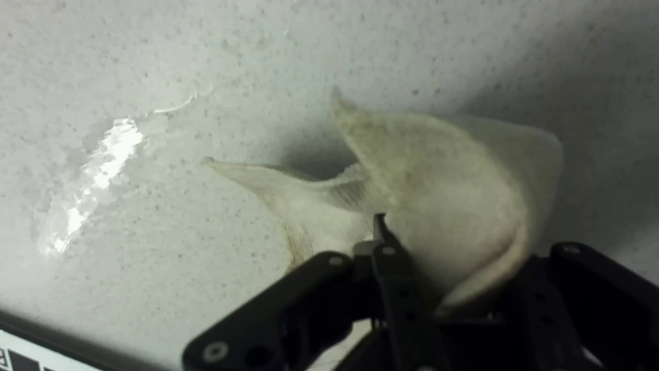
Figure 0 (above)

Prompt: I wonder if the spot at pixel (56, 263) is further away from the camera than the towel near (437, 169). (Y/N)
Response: Y

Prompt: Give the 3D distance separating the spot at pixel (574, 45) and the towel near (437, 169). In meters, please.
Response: 0.082m

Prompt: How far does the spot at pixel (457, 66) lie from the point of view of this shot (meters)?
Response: 0.168m

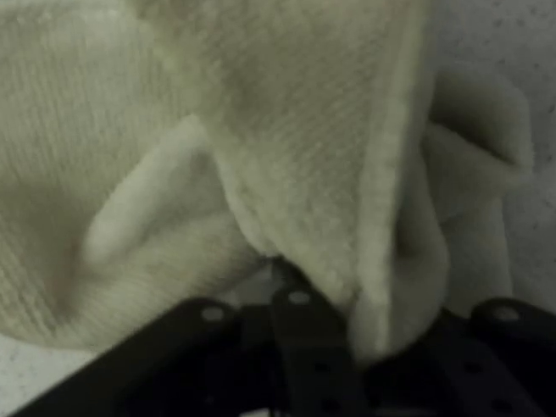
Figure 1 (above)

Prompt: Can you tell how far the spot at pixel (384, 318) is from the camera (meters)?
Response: 0.125m

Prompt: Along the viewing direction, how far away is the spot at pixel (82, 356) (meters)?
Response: 0.185m

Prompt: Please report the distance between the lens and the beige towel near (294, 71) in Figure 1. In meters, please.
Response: 0.139m

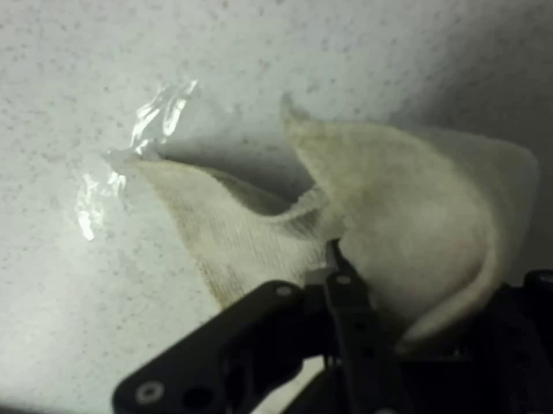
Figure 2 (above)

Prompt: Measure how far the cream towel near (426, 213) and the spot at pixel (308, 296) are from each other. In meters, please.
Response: 0.045m

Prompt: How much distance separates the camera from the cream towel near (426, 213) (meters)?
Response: 0.130m

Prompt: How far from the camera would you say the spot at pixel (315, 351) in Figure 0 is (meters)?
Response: 0.113m

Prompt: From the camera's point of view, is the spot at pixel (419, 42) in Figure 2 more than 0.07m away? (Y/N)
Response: Y

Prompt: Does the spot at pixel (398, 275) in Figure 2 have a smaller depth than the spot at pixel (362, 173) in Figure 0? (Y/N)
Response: Y

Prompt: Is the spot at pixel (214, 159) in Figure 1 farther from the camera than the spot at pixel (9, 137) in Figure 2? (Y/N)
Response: N

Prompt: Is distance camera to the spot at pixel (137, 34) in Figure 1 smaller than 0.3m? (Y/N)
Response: Y

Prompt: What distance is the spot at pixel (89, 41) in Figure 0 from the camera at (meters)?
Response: 0.196m

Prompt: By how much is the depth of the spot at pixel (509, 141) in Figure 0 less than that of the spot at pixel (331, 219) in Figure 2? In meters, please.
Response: 0.028m

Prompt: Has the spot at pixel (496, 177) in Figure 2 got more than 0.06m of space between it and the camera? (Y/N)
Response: Y

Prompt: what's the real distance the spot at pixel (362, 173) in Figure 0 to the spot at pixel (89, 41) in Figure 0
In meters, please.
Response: 0.158m

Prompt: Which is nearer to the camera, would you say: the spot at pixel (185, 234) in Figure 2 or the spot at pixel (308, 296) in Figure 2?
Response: the spot at pixel (308, 296) in Figure 2

